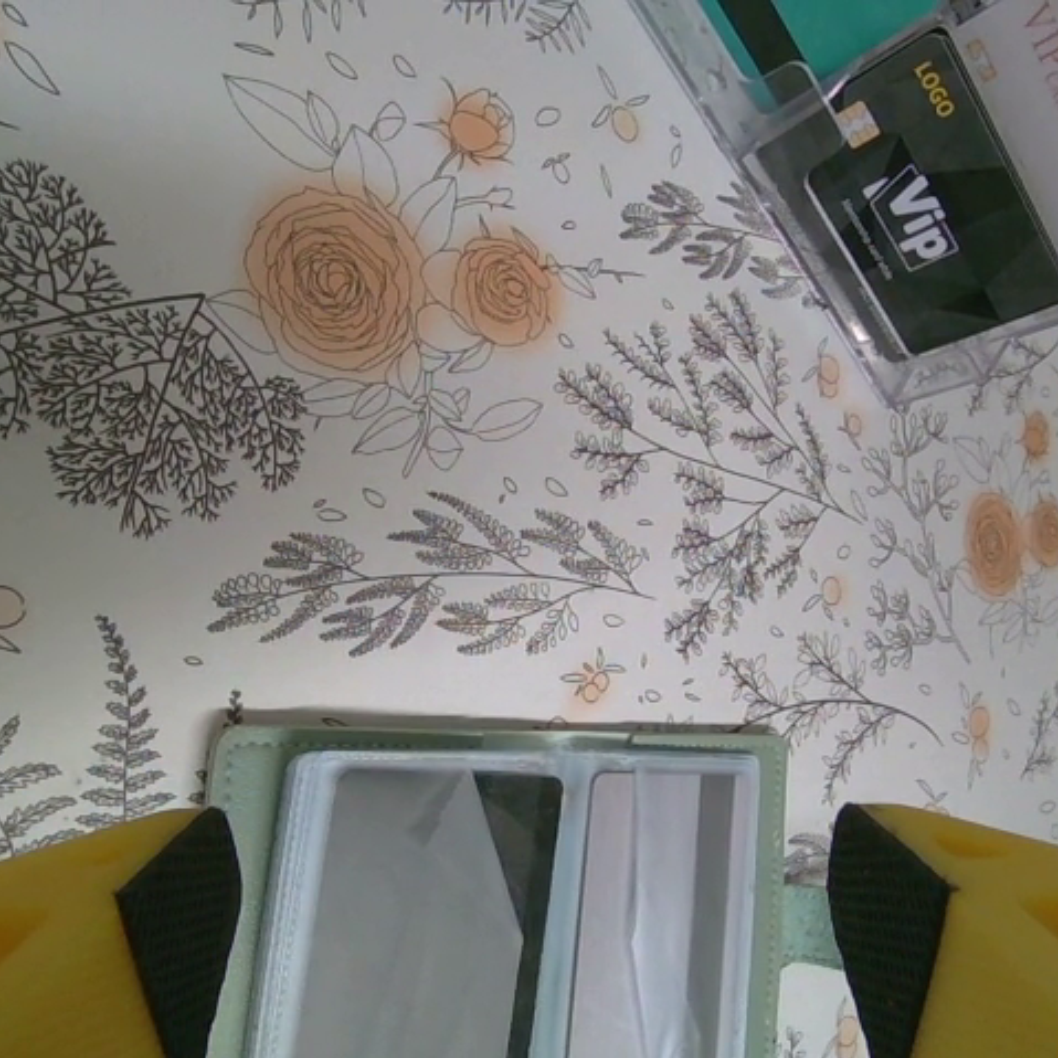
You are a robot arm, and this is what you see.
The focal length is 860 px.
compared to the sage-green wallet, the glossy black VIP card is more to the right in this shot.
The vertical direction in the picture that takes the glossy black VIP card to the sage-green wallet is down.
